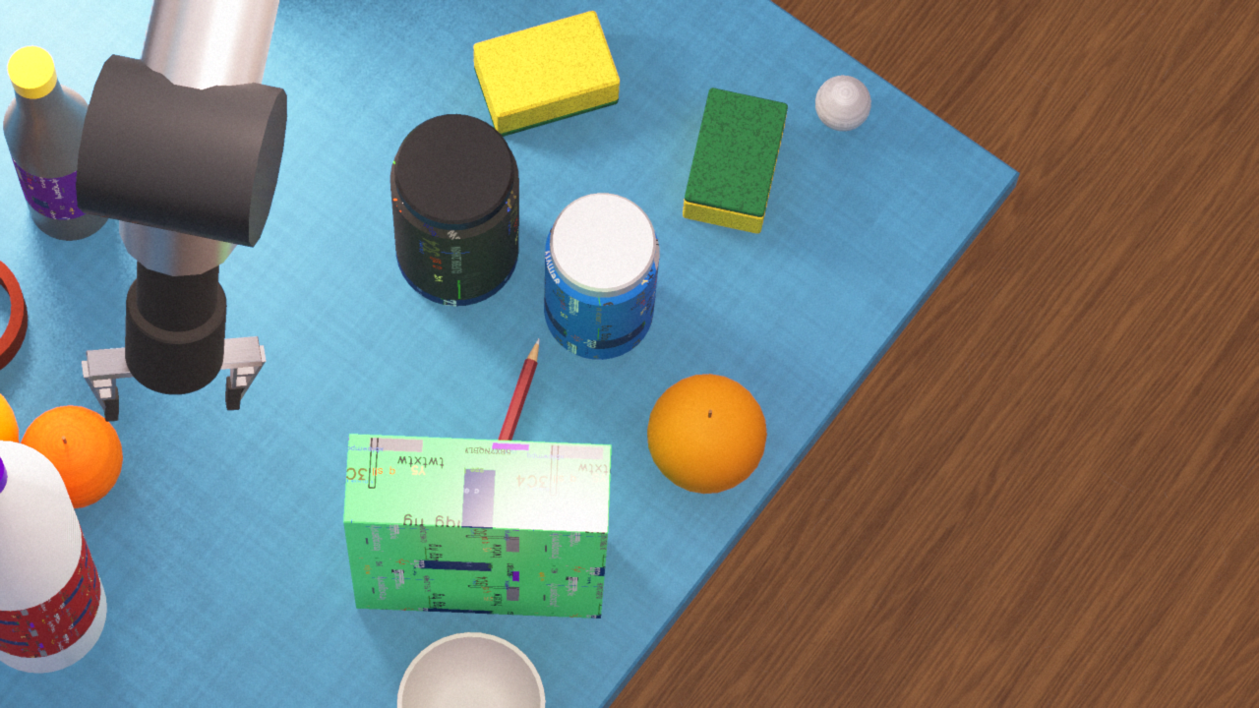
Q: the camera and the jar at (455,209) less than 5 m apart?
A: yep
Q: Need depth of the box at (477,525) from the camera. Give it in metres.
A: 2.31 m
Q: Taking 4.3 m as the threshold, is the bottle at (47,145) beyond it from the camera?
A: nope
